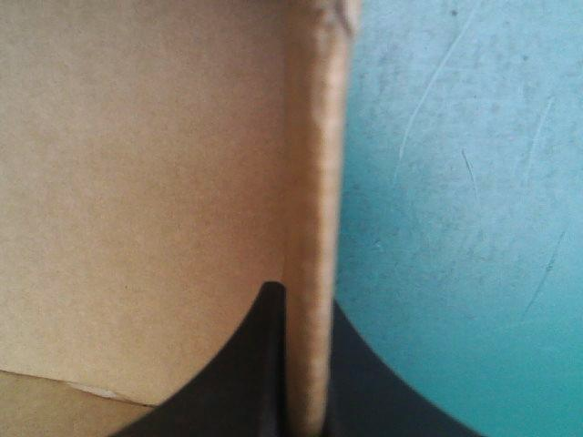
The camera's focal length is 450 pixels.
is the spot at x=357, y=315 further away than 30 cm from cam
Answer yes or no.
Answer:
no
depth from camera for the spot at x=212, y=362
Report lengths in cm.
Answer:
8.1 cm
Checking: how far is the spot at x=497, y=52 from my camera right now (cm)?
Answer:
16.6 cm
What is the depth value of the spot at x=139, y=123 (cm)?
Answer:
17.7 cm
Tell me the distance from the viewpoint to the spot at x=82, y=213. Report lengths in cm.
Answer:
18.7 cm
